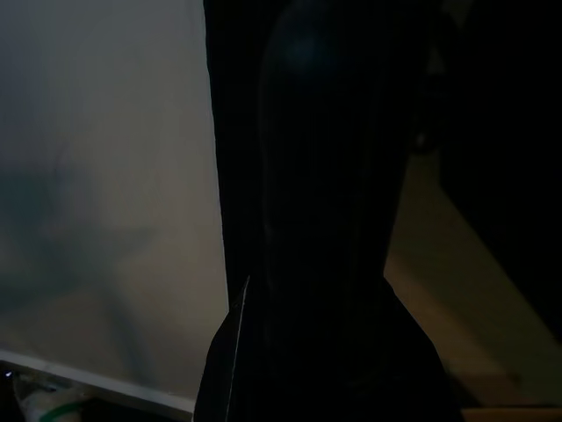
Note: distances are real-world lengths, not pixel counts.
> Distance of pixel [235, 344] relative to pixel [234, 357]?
0.1 in
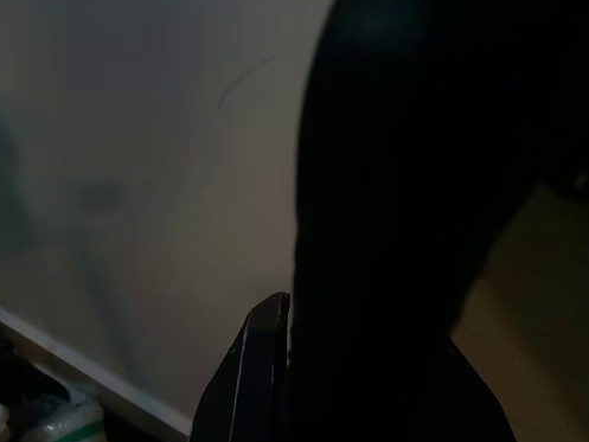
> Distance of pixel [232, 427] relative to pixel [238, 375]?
0.4 in
